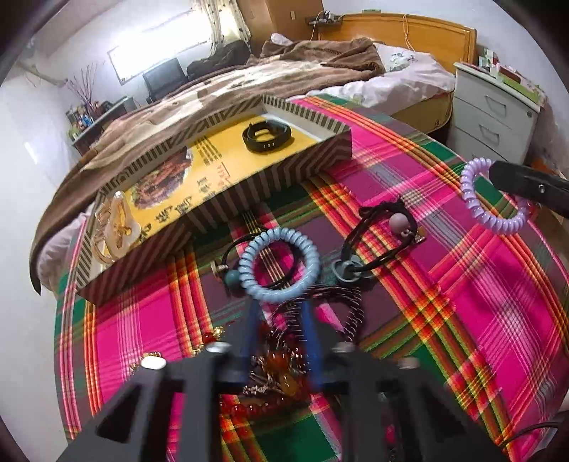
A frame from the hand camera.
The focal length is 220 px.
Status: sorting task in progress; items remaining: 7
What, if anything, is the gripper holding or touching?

The gripper appears to be holding a pale purple coiled hair tie at the right side of the view.

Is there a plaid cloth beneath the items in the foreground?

Yes, a colourful plaid cloth lies beneath them.

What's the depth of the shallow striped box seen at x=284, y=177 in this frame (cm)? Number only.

18.5

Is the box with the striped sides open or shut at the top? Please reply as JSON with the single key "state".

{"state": "open"}

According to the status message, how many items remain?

7 items

